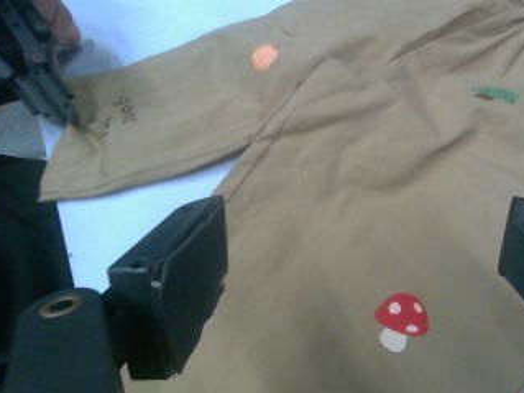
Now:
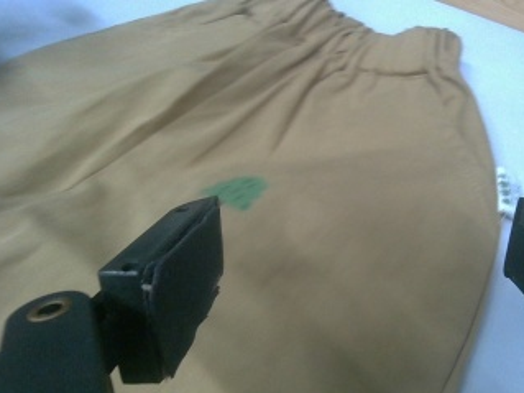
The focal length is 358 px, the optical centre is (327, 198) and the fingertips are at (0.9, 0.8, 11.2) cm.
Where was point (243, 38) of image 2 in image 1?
out of view
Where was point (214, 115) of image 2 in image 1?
[468, 40]
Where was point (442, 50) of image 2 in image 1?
out of view
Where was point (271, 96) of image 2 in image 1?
[505, 39]
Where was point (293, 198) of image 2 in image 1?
out of view
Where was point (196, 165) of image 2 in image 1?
[453, 72]
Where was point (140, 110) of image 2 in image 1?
[426, 20]
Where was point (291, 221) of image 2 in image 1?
out of view
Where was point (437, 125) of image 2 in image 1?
out of view
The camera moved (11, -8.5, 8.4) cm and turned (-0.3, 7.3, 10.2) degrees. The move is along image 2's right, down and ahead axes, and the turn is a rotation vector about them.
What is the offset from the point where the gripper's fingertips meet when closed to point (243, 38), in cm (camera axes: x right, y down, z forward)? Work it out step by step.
Same point in image 1: out of view, so can't triangulate
Depth by eye ≈ 24.6 cm
Right of the camera = (x - centre x) * depth / focal length = (243 - 327) * 24.6 / 358 = -5.8 cm
Down from the camera = (y - centre y) * depth / focal length = (38 - 198) * 24.6 / 358 = -11.0 cm
From the fingertips = (right, down, depth) - fingertips = (-5.8, -11.0, 24.6) - (0.9, 0.8, 11.2) = (-6.7, -11.8, 13.4) cm
Between the fingers? no
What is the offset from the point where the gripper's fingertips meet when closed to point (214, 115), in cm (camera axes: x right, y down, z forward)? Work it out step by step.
Same point in image 1: (468, 40)
Lens distortion: small
Corrected for the turn = (468, 40) rotated by (0.3, -7.3, -10.2) degrees = (389, 26)
Shift in x = 389 - 214 = 175 px
Pixels from centre = 389 - 327 = 62 px
Depth = (focal length * move right - pixels from centre * move ahead) / shift = (358 * 11 - 62 * 8.4) / 175 = (3938 - 520.8) / 175 = 3417.2 / 175 = 19.5 cm
Right of the camera = (x - centre x) * depth / focal length = (214 - 327) * 19.5 / 358 = -6.2 cm
Down from the camera = (y - centre y) * depth / focal length = (115 - 198) * 19.5 / 358 = -4.5 cm
From the fingertips = (right, down, depth) - fingertips = (-6.2, -4.5, 19.5) - (0.9, 0.8, 11.2) = (-7.1, -5.3, 8.3) cm
Between the fingers? no
